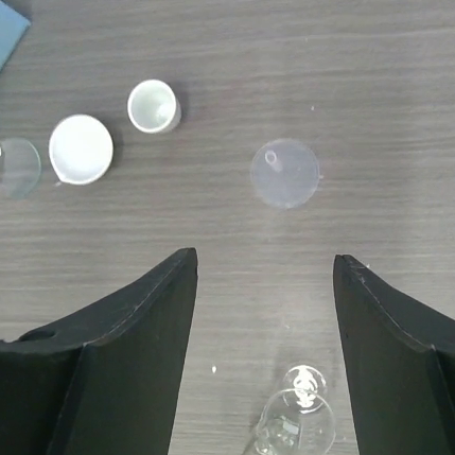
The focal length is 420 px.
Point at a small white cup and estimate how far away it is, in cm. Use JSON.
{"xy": [82, 146], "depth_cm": 39.6}
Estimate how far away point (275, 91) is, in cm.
38.7
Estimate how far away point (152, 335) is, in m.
0.098
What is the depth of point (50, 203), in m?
0.418
